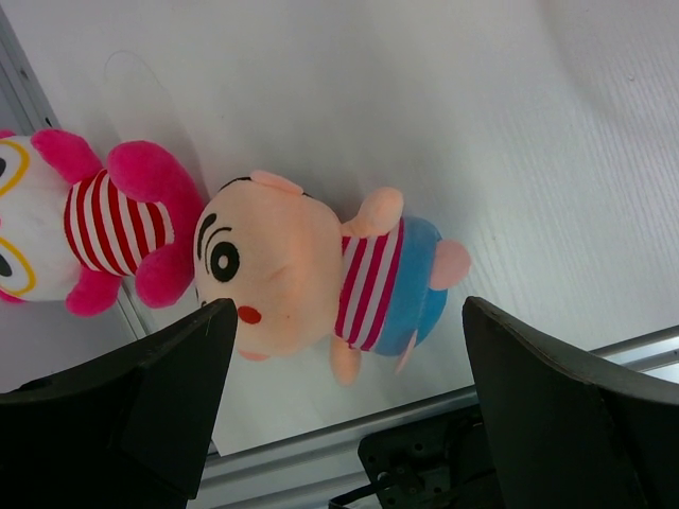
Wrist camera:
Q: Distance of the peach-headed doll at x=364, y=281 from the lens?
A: 24.2cm
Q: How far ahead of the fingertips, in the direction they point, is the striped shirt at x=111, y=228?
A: 11.1cm
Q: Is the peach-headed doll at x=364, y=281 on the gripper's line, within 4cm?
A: No
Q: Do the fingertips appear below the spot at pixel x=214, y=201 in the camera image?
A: Yes
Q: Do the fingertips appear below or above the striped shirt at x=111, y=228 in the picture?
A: Below
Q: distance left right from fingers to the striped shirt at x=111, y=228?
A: 16.0cm to the left
